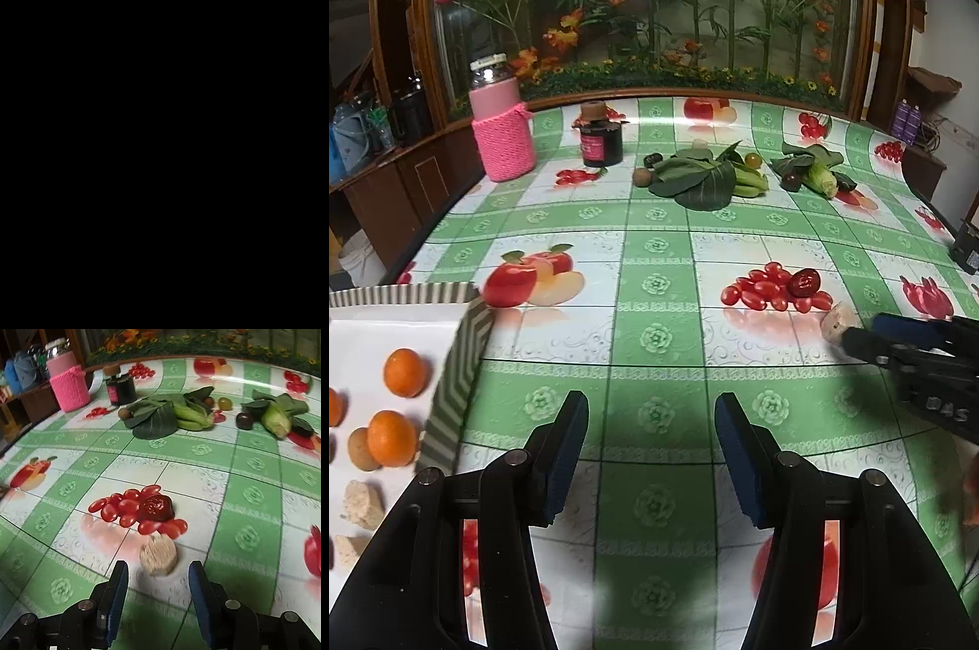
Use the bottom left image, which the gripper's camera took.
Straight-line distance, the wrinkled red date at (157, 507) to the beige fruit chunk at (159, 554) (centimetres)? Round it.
4

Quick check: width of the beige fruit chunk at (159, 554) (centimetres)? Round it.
3

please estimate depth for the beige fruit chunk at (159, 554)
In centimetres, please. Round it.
13

